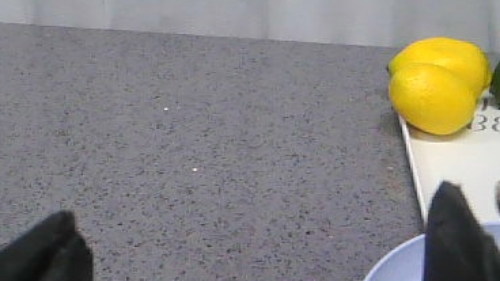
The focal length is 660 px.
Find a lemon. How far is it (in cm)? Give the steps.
Location: (435, 101)
Edge pixels: (391, 78), (470, 117)
Span in the image = √((470 − 391)² + (117 − 78)²) = 88 px
Physical span ≈ 7.3 cm
Distance from the camera = focal length × physical span ÷ span in the image = 660 × 7.3 ÷ 88 = 54.8 cm
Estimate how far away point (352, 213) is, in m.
0.48
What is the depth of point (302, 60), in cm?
71.5
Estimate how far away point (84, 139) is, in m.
0.55
